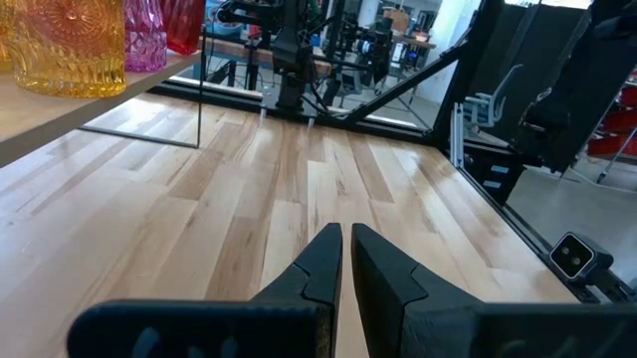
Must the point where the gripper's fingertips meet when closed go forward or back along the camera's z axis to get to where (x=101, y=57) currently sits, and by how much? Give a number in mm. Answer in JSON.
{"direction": "forward", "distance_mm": 95}

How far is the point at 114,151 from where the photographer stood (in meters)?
0.442

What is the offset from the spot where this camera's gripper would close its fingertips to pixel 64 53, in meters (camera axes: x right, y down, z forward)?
(-0.165, -0.097, 0.083)

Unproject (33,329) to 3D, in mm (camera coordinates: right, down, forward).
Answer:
(-193, 99, 215)

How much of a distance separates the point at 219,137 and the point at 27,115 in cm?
39.6

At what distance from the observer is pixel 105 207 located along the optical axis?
337 mm

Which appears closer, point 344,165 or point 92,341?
point 92,341

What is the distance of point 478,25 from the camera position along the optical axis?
656mm

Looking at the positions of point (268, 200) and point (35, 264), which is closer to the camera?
point (35, 264)

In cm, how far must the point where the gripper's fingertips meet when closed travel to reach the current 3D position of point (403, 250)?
29.4

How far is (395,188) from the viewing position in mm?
528

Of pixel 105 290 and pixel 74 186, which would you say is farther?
pixel 74 186

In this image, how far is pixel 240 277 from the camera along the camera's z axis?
0.292m

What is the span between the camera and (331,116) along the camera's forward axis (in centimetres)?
73.6

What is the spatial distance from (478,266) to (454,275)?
0.047m

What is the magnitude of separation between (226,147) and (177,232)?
228 millimetres

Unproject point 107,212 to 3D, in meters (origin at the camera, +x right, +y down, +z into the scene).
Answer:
(-0.220, 0.031, 0.331)

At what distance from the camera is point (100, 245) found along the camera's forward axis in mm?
290

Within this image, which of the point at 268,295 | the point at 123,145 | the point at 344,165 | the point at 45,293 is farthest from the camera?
the point at 344,165

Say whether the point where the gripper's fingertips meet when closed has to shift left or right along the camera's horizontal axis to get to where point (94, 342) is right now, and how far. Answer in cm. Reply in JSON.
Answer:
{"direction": "left", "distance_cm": 3.5}

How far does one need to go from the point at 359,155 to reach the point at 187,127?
0.318 m

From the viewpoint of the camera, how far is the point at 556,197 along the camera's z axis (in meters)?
3.269

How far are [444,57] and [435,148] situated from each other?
20.5 cm

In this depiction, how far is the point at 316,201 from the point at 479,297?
0.223 meters

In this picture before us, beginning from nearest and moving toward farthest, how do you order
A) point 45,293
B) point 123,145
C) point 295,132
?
1. point 45,293
2. point 123,145
3. point 295,132

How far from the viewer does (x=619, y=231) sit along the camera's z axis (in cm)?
286.0

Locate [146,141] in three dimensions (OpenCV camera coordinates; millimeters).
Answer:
(-265, -62, 490)
